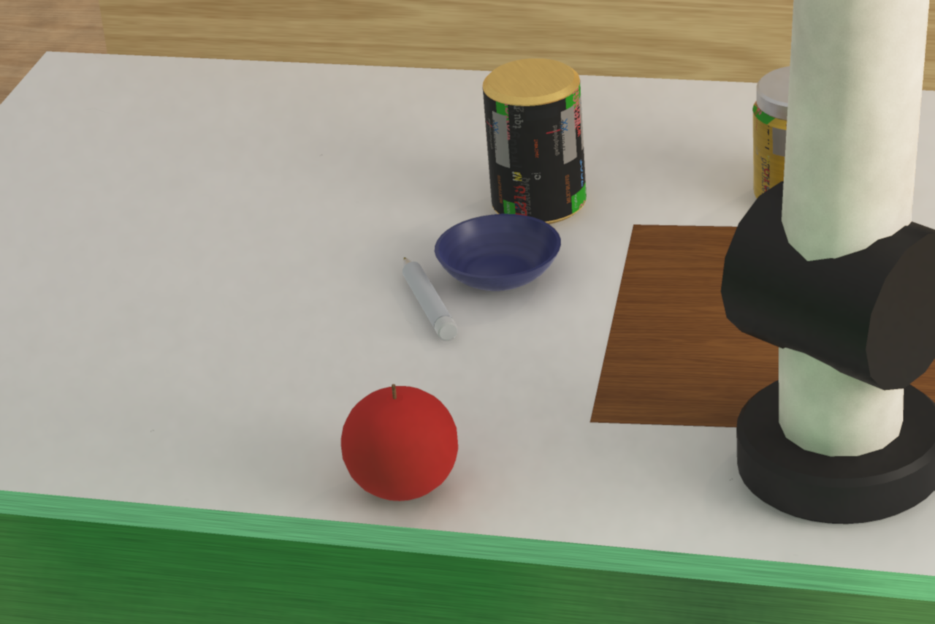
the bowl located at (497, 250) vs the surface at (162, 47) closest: The bowl located at (497, 250)
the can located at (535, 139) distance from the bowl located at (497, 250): 9 centimetres
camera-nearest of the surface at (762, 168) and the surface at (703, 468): The surface at (703, 468)
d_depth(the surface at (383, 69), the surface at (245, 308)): 33 centimetres
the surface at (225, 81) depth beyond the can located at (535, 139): 30 centimetres
